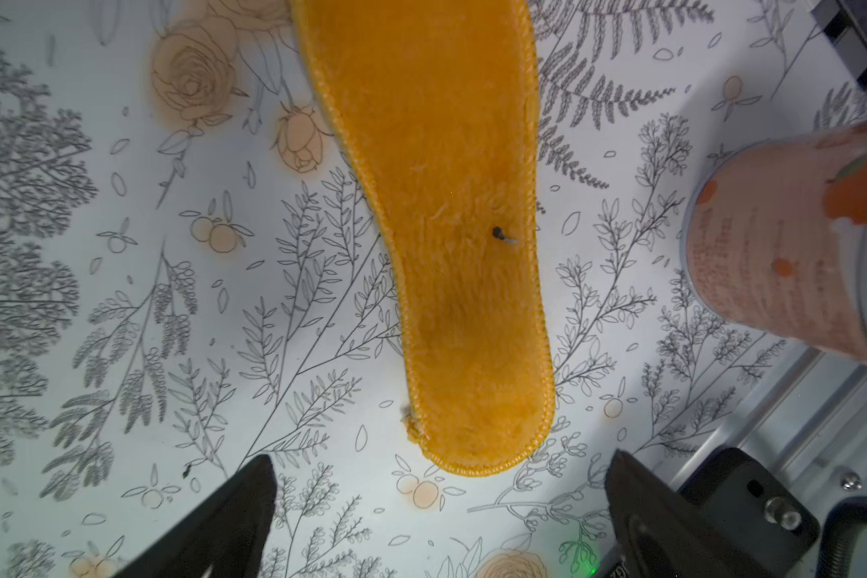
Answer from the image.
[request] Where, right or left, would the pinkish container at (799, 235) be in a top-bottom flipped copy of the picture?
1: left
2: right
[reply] 2: right
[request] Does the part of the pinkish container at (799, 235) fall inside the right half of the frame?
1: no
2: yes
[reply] 2: yes
